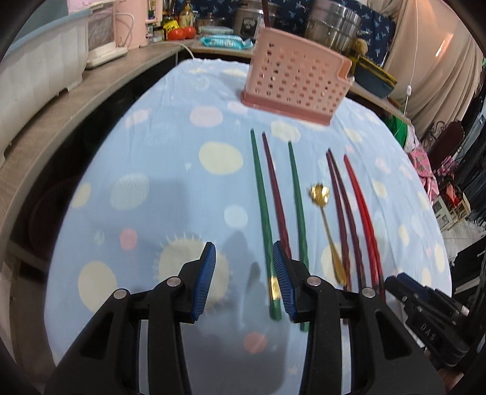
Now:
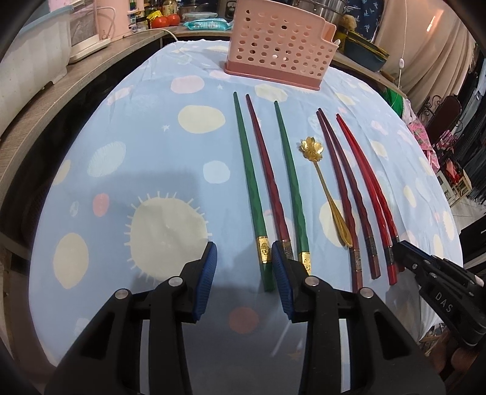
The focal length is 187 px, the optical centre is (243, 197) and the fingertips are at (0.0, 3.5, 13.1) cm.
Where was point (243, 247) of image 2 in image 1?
[256, 285]
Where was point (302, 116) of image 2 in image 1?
[312, 158]
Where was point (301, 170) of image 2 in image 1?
[309, 216]
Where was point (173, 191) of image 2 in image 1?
[198, 234]
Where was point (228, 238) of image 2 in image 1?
[245, 277]
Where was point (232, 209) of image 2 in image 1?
[249, 252]
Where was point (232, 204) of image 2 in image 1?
[249, 248]
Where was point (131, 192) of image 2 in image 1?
[158, 230]
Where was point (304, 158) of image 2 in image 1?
[312, 204]
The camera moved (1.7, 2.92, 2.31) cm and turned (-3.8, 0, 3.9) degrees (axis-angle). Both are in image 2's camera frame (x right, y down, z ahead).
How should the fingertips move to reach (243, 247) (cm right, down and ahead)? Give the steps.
Match in image 1: (256, 285)
Lens distortion: too large to triangulate
Depth by eye ~ 12.9 cm
Right of the camera ~ 0.0 cm
Down from the camera ~ 3.6 cm
From the fingertips = (right, down, depth) - fingertips = (0.0, 3.6, 12.9) - (0.0, 3.5, 13.1) = (0.0, 0.1, -0.2) cm
Would closing now pinch that exact spot? yes
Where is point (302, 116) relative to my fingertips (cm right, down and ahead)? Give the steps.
Match in image 1: (312, 158)
Lens distortion: too large to triangulate
Depth by eye ~ 22.4 cm
Right of the camera ~ 7.9 cm
Down from the camera ~ -10.7 cm
From the fingertips = (right, down, depth) - fingertips = (7.9, -10.7, 22.4) - (0.0, 3.5, 13.1) = (7.9, -14.2, 9.3) cm
Would closing now pinch that exact spot? no
